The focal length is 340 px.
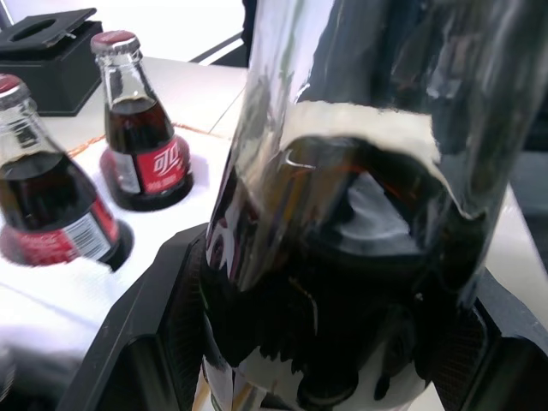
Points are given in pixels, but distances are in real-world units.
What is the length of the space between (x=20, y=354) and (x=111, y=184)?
130 millimetres

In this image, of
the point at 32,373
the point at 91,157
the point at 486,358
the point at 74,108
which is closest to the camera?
the point at 486,358

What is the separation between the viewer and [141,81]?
22.7cm

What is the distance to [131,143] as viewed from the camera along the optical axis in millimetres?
233

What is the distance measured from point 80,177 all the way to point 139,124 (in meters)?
0.058

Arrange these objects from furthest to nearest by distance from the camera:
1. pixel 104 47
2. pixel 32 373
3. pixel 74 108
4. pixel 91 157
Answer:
pixel 74 108 → pixel 91 157 → pixel 104 47 → pixel 32 373

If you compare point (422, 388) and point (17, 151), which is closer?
point (422, 388)

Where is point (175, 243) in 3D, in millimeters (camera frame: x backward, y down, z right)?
(-77, 8, -22)

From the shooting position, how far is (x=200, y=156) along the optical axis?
27.2cm

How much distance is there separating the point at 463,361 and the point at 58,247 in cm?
20.2

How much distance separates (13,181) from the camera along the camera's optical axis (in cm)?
17.2

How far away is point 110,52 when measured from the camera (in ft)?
0.673

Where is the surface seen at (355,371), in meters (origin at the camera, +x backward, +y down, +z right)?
(-0.062, 0.030, 0.015)

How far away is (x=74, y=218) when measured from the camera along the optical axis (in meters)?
0.190

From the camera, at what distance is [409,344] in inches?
2.44

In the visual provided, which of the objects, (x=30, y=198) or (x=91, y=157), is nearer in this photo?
(x=30, y=198)

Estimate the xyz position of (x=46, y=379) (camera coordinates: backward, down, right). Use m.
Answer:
(-0.153, 0.079, -0.103)

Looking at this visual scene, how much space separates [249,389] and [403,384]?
0.100 feet

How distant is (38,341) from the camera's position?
157mm

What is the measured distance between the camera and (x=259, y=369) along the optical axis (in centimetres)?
6.4

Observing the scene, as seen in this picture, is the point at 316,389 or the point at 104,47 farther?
the point at 104,47

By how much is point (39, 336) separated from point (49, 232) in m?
0.055

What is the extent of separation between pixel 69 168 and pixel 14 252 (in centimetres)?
5.8
